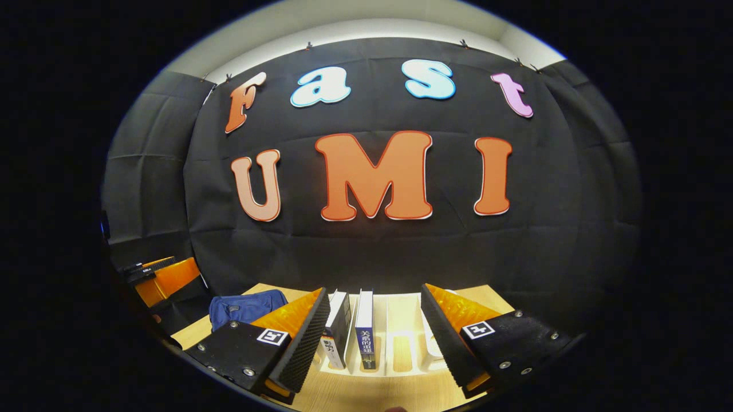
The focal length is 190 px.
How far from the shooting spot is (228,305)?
405 millimetres

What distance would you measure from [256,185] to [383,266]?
0.595m

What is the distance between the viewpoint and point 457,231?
0.577 m

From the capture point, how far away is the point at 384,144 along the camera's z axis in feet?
1.698

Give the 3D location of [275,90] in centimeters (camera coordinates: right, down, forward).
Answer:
(-35.7, -53.2, 50.1)

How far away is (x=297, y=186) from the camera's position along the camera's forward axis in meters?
0.592

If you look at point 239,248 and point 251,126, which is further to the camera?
point 239,248

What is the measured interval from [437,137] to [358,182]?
0.975 ft

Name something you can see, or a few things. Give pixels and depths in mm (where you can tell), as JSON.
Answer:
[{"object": "wooden table", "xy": [378, 395]}, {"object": "white bookshelf rack", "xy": [400, 338], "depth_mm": 430}, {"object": "schoolbag", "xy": [244, 306], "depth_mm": 427}]

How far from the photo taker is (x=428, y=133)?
0.497 m

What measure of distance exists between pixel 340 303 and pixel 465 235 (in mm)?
483

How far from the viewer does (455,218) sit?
56.4 centimetres

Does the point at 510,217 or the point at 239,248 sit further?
the point at 239,248

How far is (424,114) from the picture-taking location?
484mm

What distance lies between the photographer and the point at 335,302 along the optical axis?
34.0cm

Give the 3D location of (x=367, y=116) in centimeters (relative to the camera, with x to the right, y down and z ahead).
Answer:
(0.0, -33.4, 50.5)

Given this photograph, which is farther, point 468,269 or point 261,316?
point 468,269

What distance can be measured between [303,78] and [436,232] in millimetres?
804
